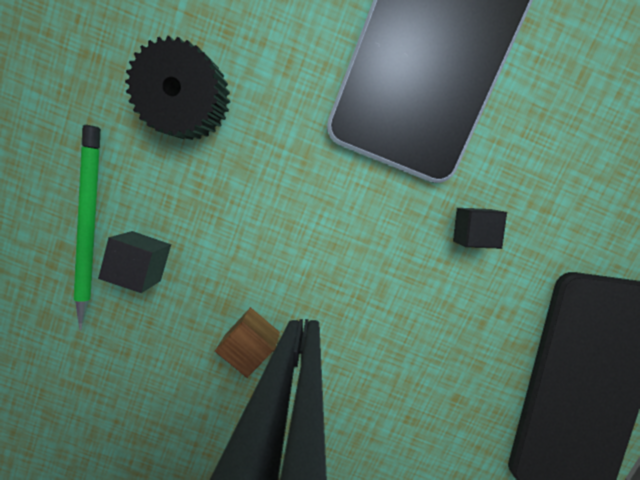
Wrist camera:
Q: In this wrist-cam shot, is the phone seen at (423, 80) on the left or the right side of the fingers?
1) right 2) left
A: 1)
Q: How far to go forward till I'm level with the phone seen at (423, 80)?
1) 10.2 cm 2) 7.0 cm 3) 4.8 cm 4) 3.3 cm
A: 3)
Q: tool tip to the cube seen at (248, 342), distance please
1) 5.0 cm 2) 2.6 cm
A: 1)
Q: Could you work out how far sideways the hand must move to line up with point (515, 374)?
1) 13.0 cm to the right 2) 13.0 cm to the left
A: 1)
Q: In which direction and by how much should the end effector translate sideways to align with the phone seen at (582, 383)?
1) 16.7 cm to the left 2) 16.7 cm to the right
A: 2)
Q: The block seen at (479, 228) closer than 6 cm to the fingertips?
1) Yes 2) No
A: 2)
